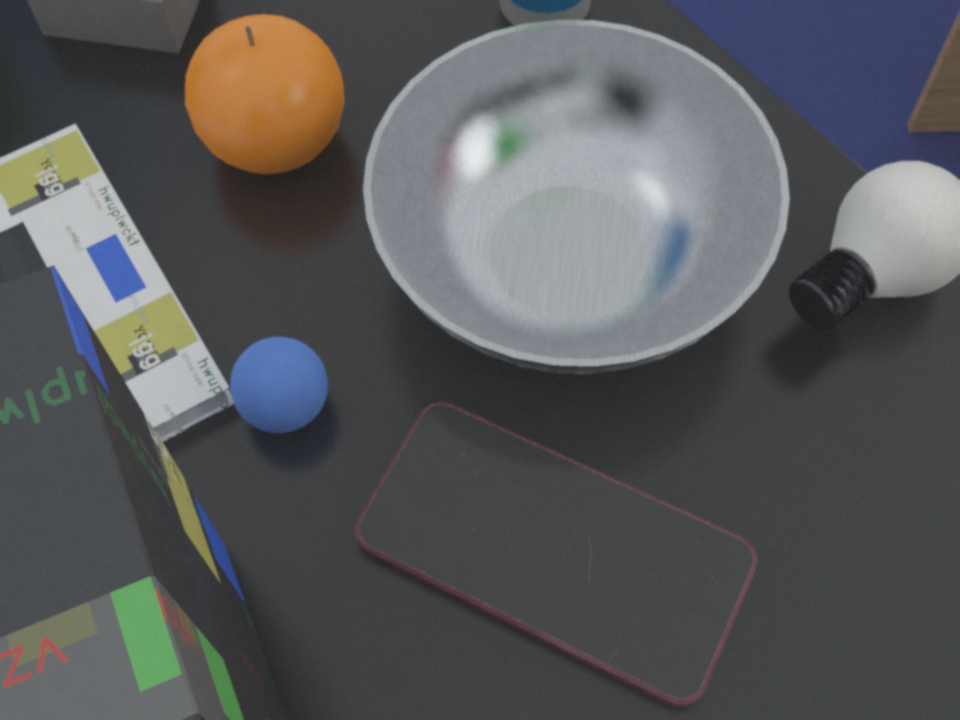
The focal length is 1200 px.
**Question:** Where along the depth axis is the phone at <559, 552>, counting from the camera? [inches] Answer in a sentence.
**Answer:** The camera is separated from the phone at <559, 552> by 18.7 inches.

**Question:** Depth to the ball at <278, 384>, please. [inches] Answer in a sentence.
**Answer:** The ball at <278, 384> has a depth from the camera of 18.9 inches.

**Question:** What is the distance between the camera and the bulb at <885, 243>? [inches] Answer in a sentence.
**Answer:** From the look of it, the bulb at <885, 243> is 19.5 inches from the camera.

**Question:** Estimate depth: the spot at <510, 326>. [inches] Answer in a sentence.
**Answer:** Measured from the camera, the spot at <510, 326> is 20.7 inches away.

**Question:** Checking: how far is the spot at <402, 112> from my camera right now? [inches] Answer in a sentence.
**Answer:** From the look of it, the spot at <402, 112> is 20.6 inches from the camera.

